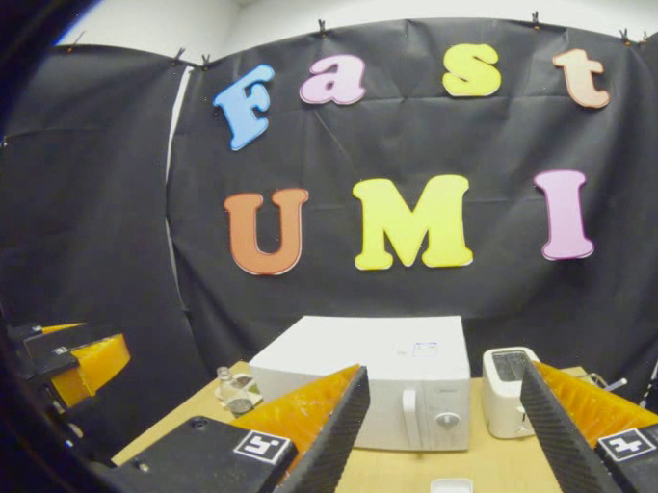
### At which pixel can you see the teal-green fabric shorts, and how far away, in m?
Not in the image

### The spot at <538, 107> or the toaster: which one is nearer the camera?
toaster

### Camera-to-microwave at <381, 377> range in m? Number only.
0.457

